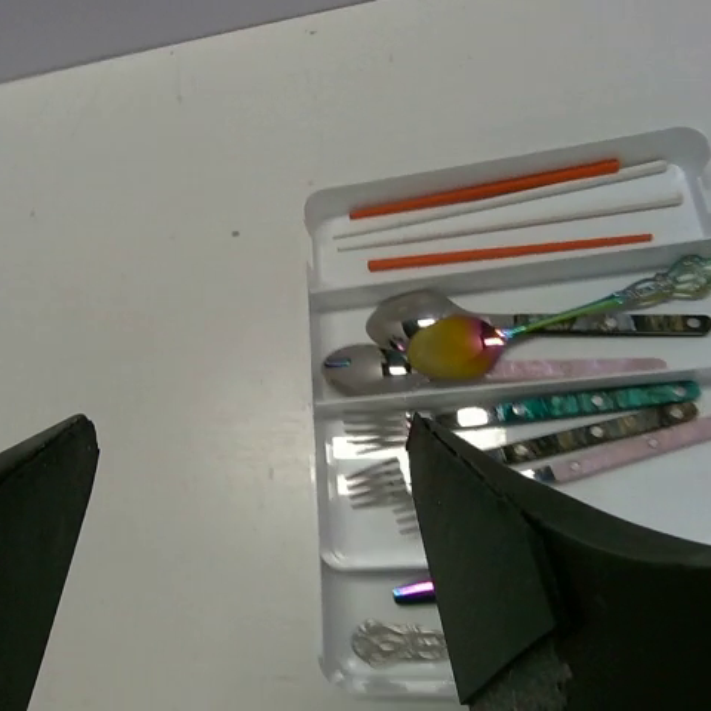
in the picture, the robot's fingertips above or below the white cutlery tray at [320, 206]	below
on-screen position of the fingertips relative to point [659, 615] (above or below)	above
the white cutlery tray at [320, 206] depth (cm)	43.7
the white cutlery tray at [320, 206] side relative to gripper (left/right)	right
